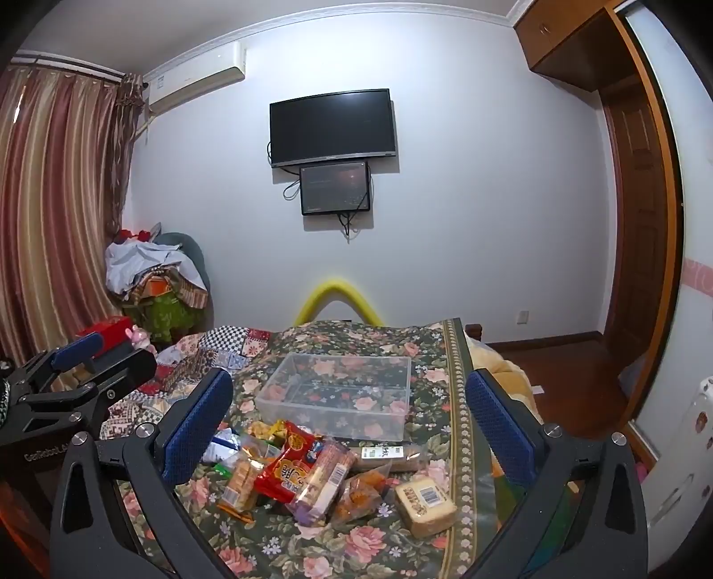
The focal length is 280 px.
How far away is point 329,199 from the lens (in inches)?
58.18

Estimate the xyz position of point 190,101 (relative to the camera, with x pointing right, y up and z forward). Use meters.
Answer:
(-1.184, 1.453, 1.425)

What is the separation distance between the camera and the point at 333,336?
84.3cm

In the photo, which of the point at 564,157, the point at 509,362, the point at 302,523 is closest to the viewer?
the point at 302,523

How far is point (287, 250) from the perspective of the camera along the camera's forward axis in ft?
5.465

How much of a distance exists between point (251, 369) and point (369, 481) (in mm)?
480

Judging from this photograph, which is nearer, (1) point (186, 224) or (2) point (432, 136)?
(2) point (432, 136)

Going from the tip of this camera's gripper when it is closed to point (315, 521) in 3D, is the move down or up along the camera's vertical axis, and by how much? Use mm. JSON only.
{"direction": "down", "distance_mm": 235}

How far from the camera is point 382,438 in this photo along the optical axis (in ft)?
1.324

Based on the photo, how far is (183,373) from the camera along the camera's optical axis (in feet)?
2.964

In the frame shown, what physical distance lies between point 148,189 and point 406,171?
192.7 cm

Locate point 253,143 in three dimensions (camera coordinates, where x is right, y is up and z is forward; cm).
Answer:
(-60.8, 97.1, 149.5)

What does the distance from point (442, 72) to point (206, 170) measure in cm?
168.7

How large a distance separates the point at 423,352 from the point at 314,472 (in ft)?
1.605

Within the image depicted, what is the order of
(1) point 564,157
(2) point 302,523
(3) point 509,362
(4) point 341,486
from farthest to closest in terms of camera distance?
(1) point 564,157 > (3) point 509,362 > (4) point 341,486 > (2) point 302,523

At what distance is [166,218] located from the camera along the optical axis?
168.7 centimetres

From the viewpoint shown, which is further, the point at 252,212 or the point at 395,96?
the point at 252,212

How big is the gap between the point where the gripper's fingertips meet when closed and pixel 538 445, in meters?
0.090

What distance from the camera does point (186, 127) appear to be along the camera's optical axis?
1486 millimetres

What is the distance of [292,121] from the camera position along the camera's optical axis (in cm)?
136.7

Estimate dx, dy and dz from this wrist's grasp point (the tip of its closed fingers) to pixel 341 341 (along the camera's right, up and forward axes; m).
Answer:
(-0.023, -0.098, 0.677)

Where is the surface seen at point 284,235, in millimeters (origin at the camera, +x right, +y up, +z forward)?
(-392, 369, 1643)

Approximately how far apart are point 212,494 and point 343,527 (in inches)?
7.67

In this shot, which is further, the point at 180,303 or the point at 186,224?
the point at 186,224

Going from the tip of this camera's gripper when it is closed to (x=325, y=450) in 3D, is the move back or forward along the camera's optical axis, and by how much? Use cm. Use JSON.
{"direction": "forward", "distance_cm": 19.7}

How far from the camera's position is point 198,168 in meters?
1.568

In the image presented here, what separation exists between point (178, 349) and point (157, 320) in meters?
0.447
